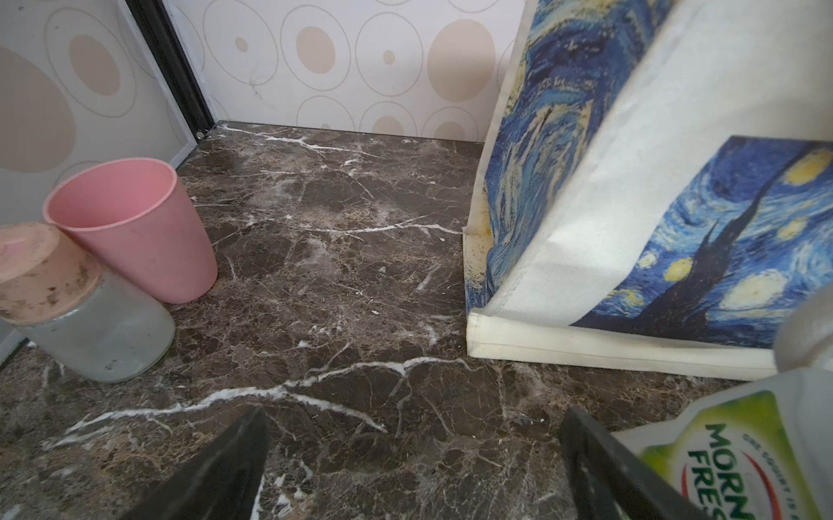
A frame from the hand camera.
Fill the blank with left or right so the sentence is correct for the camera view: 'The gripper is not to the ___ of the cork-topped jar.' Left.
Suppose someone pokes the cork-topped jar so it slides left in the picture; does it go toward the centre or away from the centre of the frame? Away from the centre.
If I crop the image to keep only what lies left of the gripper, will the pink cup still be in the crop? Yes.
